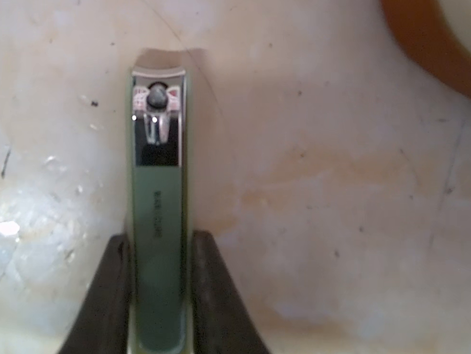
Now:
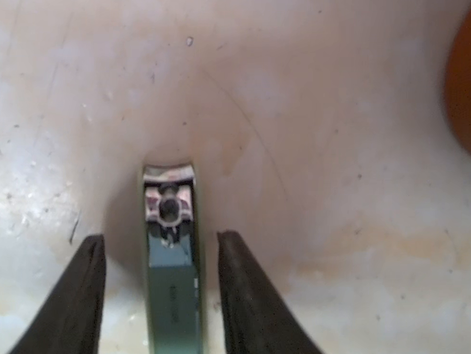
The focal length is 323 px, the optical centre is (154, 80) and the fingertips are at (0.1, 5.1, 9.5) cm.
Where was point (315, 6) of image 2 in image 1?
out of view
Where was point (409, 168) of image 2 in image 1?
[352, 83]
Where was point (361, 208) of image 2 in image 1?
[305, 128]
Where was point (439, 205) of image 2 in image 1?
[390, 123]
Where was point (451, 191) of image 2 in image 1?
[402, 107]
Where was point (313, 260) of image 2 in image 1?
[258, 188]
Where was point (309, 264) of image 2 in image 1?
[255, 193]
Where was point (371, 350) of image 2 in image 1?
[332, 292]
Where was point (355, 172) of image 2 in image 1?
[295, 88]
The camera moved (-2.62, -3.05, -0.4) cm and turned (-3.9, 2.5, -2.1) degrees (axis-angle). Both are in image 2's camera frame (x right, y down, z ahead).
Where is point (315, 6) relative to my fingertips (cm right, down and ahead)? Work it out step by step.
In image 1: out of view, so can't triangulate
Estimated depth ~ 9.9 cm
Right of the camera ~ 4.9 cm
Down from the camera ~ -2.1 cm
Offset = (right, down, depth) - fingertips = (4.9, -2.1, 9.9) - (0.1, 5.1, 9.5) = (4.8, -7.2, 0.4) cm
Would the fingertips close on that exact spot? no
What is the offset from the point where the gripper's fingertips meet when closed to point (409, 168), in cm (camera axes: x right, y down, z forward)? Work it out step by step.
In image 1: (352, 83)
Lens distortion: small
With the camera's turn undone = (352, 83) rotated by (3.9, -2.5, 2.1) degrees = (333, 68)
Disparity in y = 68 - 168 = -100 px
Pixels from centre = 68 - 80 = -12 px
Depth = (focal length * move down - pixels from centre * move ahead) / disparity = (323 * (-3.05) - (-12) * (-0.4)) / (-100) = (-985.15 - 4.8) / (-100) = -989.95 / (-100) = 9.9 cm
Right of the camera ~ 7.8 cm
Down from the camera ~ 2.5 cm
Offset = (right, down, depth) - fingertips = (7.8, 2.5, 9.9) - (0.1, 5.1, 9.5) = (7.7, -2.6, 0.4) cm
Would the fingertips close on that exact spot? no
